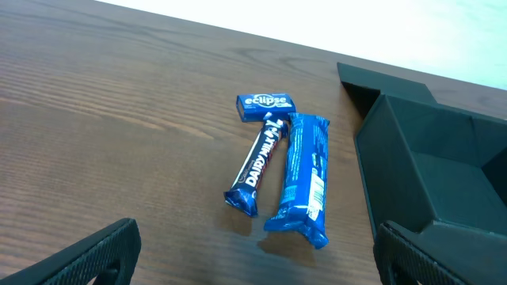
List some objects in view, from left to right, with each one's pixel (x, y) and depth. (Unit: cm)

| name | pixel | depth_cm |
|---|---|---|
| blue snack package | [242, 195] | 24.1 |
| blue gum pack | [250, 108] | 34.2 |
| blue snack package | [302, 208] | 22.3 |
| dark green plastic bin | [433, 174] | 34.8 |

